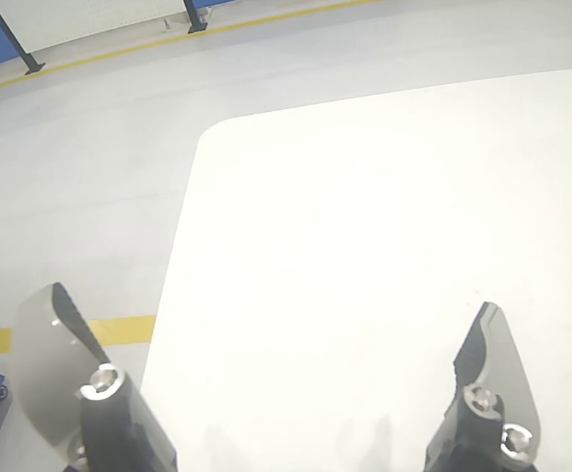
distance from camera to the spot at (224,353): 0.301 meters
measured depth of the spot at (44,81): 2.880 meters
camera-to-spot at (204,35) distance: 2.797 meters
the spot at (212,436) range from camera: 0.254 meters
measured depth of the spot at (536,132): 0.428 meters
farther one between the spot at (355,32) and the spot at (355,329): the spot at (355,32)
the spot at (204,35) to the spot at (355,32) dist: 1.144 meters
